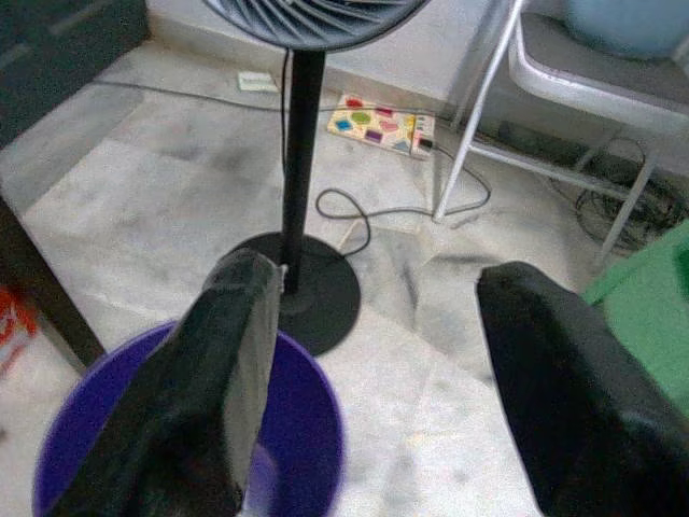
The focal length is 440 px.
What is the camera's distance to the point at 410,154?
118.6 centimetres

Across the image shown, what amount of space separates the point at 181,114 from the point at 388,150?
0.555 metres

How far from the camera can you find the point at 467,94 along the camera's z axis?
1.229 meters

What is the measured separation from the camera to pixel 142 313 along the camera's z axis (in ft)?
2.641

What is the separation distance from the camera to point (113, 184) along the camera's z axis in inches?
37.88

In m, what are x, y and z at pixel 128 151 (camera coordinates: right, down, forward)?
(-0.506, -0.246, 1.028)

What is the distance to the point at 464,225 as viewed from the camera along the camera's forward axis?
1.061 meters

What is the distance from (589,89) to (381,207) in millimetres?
480

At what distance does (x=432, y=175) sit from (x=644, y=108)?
485mm

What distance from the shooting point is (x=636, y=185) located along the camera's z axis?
3.233 feet

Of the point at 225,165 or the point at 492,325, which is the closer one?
the point at 492,325

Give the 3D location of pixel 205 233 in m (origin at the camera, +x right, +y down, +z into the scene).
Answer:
(-0.293, -0.047, 0.925)

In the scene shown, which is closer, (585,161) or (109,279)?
(109,279)

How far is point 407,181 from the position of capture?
1.122 meters

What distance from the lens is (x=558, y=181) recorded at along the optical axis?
1.231 metres

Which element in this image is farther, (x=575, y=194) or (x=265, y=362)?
(x=575, y=194)

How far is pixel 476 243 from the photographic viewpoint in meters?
1.031

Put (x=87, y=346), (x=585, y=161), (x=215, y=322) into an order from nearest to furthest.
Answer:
1. (x=215, y=322)
2. (x=87, y=346)
3. (x=585, y=161)

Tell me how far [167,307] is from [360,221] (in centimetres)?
45.3

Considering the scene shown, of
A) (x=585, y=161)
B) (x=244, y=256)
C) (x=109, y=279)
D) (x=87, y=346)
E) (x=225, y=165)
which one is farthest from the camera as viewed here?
(x=585, y=161)

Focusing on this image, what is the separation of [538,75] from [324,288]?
0.565m

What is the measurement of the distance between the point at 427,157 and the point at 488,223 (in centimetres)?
25.5

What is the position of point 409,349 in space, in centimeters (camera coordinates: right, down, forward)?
(12.8, 18.1, 83.9)
